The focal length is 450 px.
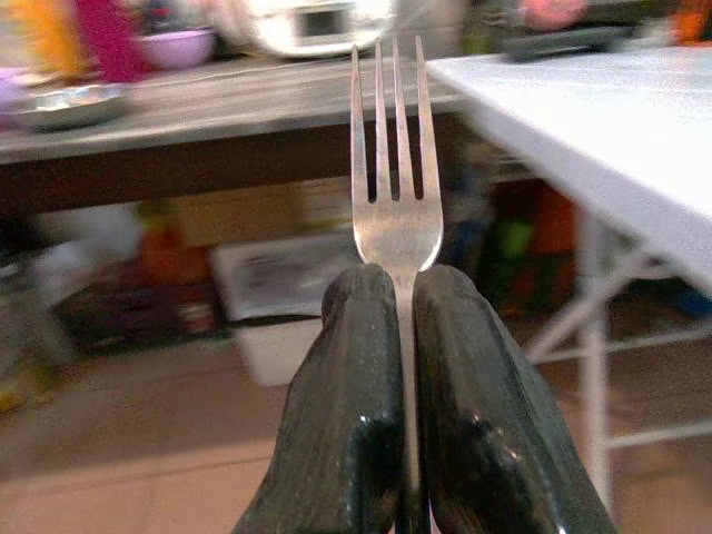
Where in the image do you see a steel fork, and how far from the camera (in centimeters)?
[394, 211], 11.7 centimeters

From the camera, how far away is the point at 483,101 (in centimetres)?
56.0

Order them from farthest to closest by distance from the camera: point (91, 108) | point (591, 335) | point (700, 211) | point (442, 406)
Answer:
1. point (591, 335)
2. point (91, 108)
3. point (700, 211)
4. point (442, 406)

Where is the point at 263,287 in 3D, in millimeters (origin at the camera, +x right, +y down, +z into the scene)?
(-201, 63, 998)

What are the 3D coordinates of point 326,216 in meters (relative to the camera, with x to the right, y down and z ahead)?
(-0.070, -0.109, 1.150)

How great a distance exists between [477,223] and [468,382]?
916 mm

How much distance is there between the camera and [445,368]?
0.211 feet

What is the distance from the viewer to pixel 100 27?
0.801m

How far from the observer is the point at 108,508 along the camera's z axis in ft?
2.839

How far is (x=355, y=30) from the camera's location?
0.836 metres

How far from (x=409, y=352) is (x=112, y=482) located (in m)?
1.057

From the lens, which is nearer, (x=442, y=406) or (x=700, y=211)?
(x=442, y=406)

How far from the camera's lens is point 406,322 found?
0.095 metres

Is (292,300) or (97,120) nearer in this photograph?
(97,120)

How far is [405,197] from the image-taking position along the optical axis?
0.382ft

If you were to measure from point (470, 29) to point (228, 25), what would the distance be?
54.6 centimetres

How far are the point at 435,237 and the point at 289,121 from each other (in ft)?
1.494

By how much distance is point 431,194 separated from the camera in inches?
4.72
